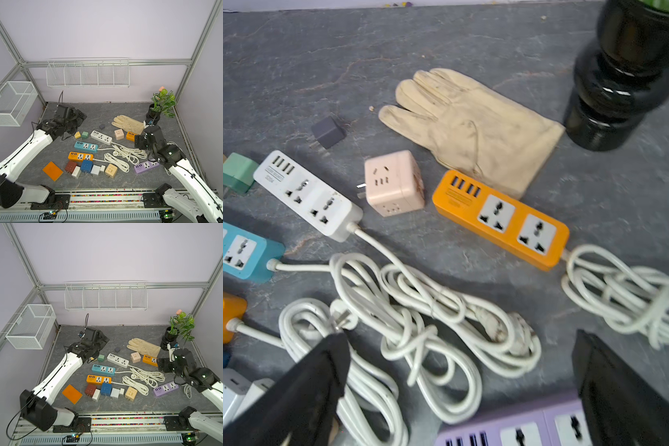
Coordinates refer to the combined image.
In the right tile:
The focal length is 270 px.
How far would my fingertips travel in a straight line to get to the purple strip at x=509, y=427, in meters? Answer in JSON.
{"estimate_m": 0.217}
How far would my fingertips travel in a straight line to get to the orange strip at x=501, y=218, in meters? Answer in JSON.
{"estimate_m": 0.224}
